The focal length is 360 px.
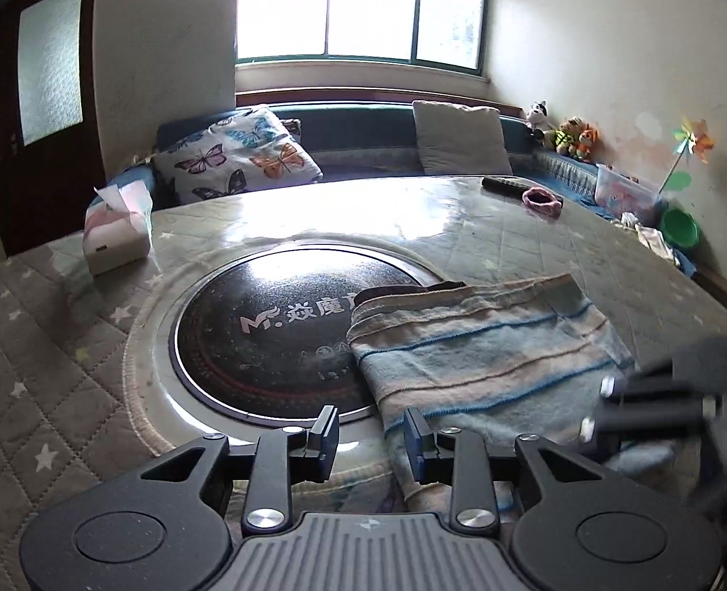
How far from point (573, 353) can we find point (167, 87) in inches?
80.73

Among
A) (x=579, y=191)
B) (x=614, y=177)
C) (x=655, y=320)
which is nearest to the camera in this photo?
(x=655, y=320)

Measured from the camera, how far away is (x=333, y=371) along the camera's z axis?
257mm

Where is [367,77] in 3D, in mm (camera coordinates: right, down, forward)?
(17, -1615, 2324)

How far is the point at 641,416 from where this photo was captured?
12.7 centimetres

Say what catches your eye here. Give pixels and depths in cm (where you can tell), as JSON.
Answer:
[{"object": "black glass inset", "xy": [272, 341]}, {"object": "black remote", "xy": [507, 184], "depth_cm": 63.9}, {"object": "quilted table cover", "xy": [54, 375]}, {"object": "folded cloth", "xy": [485, 356], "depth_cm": 24.0}, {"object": "tissue box", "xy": [119, 234], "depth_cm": 35.3}, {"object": "pink ring", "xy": [541, 200]}]

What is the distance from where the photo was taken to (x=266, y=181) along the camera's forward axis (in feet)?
4.654

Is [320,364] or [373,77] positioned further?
[373,77]

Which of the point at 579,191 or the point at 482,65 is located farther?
the point at 482,65

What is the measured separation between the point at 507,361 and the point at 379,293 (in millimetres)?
119

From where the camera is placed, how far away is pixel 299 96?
2003 millimetres

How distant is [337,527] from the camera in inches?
2.11

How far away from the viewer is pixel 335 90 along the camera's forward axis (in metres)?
2.067

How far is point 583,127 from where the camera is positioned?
1876 millimetres

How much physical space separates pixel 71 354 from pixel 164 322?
10.0 cm

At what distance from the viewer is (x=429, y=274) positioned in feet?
1.226

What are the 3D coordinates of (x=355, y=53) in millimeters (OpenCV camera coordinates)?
(-69, -1876, 2328)

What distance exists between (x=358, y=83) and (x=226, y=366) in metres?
2.629
